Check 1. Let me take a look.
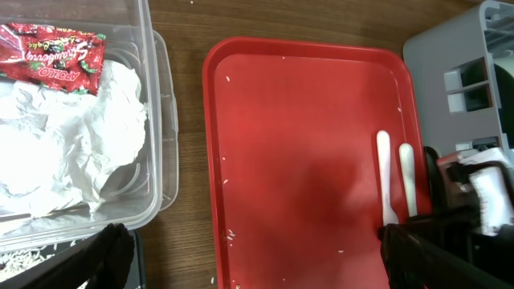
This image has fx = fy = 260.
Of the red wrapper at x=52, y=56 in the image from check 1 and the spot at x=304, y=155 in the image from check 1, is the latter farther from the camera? yes
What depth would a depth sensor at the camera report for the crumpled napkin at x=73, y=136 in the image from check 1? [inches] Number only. 8.1
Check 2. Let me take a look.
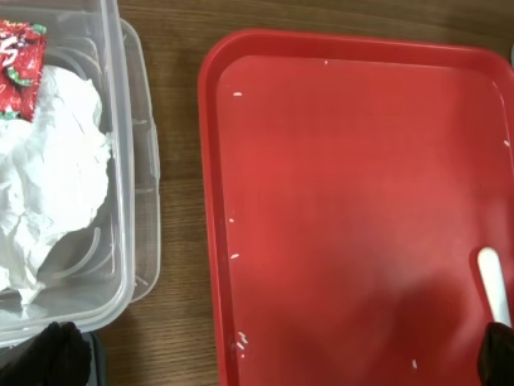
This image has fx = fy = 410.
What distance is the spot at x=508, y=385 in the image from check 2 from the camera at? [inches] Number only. 3.1
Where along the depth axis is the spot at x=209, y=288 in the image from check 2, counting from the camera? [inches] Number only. 11.1
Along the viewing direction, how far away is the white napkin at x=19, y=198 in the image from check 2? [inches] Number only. 8.8
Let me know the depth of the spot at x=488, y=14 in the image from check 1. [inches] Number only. 13.1
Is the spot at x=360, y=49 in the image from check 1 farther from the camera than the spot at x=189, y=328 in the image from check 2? yes
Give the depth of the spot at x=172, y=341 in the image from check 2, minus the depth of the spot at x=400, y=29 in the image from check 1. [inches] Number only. -5.2
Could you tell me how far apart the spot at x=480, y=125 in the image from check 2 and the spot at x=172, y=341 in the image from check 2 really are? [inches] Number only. 12.4
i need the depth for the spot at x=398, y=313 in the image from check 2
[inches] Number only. 12.2
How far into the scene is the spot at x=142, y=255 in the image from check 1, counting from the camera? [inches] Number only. 9.8
